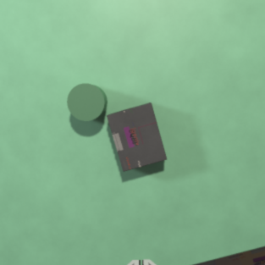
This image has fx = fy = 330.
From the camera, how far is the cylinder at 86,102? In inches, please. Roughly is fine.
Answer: Approximately 16 in.
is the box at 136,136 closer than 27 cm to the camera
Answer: No
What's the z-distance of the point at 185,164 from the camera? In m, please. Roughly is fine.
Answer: I'd estimate 0.45 m.
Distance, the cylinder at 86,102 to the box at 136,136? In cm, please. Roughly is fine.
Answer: Looks like 8 cm.
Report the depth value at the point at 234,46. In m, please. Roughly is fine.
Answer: About 0.44 m from the camera.
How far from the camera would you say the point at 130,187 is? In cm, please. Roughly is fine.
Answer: Somewhere near 46 cm.
